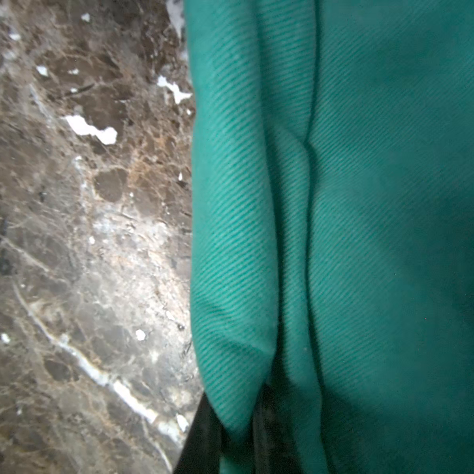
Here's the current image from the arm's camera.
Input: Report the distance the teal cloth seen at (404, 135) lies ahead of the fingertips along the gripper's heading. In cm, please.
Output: Roughly 3.4 centimeters ahead of the tips.
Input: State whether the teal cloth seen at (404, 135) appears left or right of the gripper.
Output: My answer: right.
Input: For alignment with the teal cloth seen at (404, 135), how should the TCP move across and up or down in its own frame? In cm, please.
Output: Go 5.8 centimeters right and 7.7 centimeters up.
